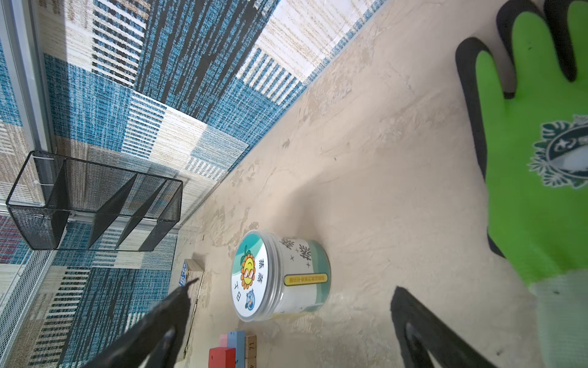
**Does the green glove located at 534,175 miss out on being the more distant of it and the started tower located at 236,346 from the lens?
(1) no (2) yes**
2

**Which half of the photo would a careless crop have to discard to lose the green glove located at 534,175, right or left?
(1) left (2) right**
2

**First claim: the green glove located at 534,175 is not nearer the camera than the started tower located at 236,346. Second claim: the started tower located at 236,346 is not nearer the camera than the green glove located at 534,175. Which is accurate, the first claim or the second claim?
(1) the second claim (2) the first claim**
1

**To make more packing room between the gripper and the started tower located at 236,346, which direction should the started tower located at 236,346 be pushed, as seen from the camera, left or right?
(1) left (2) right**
1

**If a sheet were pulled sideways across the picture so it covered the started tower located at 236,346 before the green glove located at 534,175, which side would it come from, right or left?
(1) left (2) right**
1

